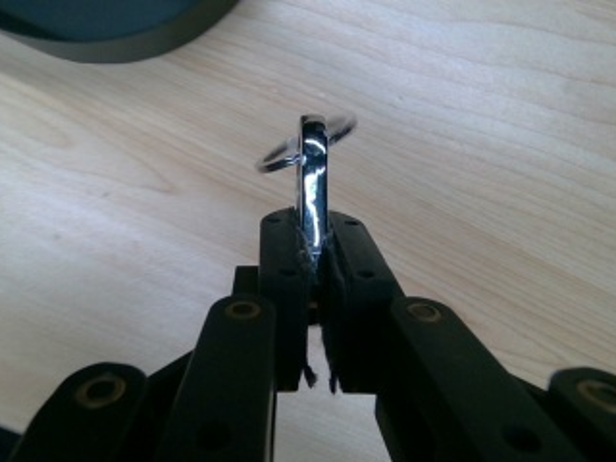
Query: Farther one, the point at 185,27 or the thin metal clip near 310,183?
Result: point at 185,27
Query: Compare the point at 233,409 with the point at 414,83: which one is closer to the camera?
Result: point at 233,409
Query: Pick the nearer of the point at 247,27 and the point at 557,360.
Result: point at 247,27
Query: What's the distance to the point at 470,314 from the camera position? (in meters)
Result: 0.195
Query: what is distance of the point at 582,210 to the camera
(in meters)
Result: 0.192
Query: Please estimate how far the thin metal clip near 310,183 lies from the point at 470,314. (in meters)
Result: 0.135
